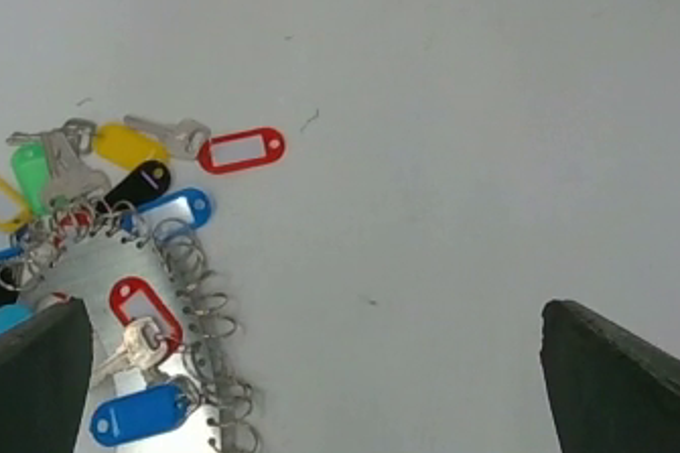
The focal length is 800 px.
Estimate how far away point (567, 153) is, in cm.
42.3
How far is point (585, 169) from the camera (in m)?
0.418
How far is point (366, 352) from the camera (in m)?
0.392
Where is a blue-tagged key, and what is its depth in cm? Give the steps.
Position in the image: (132, 417)
Edge pixels: (91, 432), (186, 400)
Apparent size = √((186 − 91)² + (432 − 400)²) = 100 px
Physical size ≈ 5.0 cm
Distance from the camera = focal length × physical size ÷ apparent size = 800 × 5.0 ÷ 100 = 40.0 cm
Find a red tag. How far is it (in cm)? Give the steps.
Position in the image: (246, 151)
Edge pixels: (198, 160), (283, 142)
Apparent size = √((283 − 198)² + (160 − 142)²) = 87 px
Physical size ≈ 4.8 cm
Distance from the camera = focal length × physical size ÷ apparent size = 800 × 4.8 ÷ 87 = 44.1 cm
